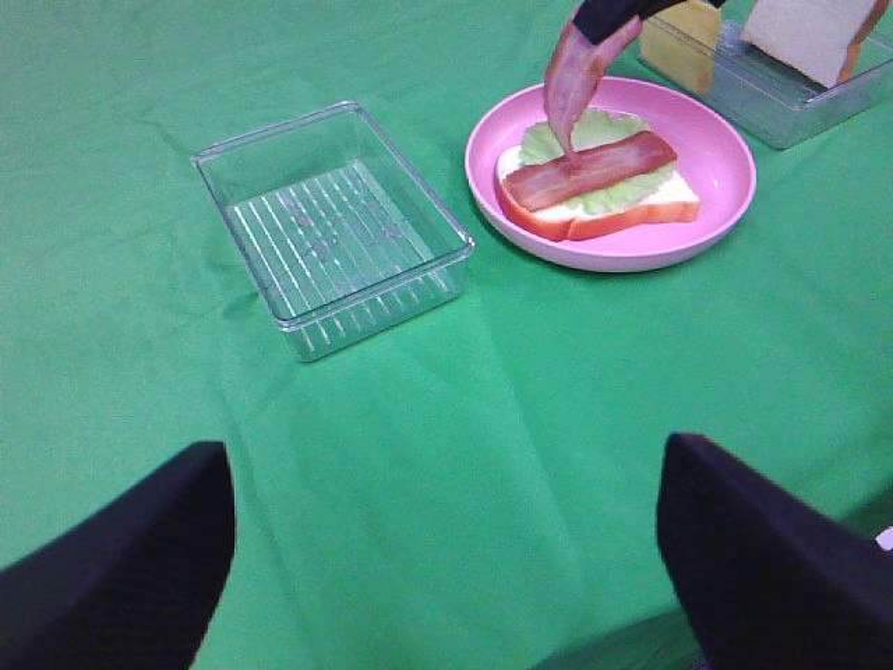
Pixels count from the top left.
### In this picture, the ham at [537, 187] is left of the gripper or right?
right

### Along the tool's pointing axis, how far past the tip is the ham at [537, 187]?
about 0.391 metres

